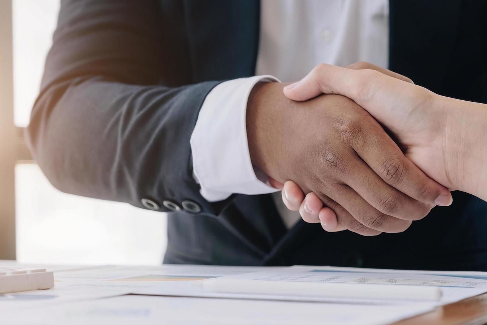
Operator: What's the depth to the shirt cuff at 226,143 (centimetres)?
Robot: It's about 65.2 centimetres away.
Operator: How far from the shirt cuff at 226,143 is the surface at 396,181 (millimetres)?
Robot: It's about 139 millimetres.
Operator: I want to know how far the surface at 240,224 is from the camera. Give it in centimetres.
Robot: 80.8 centimetres from the camera.
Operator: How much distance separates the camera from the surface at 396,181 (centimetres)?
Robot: Roughly 60.2 centimetres from the viewpoint.
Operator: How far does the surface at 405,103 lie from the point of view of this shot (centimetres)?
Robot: 60.0 centimetres.
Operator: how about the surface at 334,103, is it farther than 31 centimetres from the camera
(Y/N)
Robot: Y
